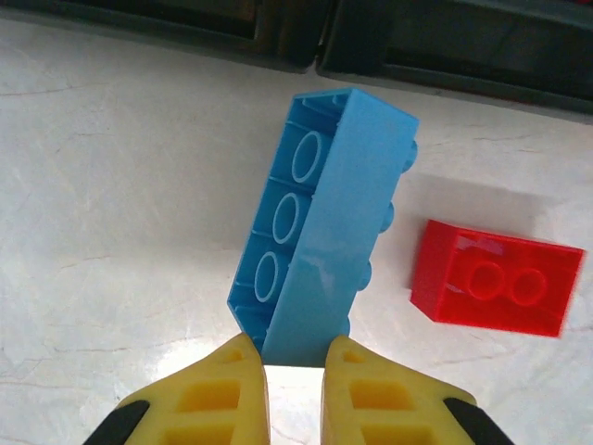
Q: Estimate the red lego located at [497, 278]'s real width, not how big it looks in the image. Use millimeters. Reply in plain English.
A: That'd be about 32 millimetres.
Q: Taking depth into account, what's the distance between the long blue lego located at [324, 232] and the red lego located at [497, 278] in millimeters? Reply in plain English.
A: It comes to 77 millimetres.
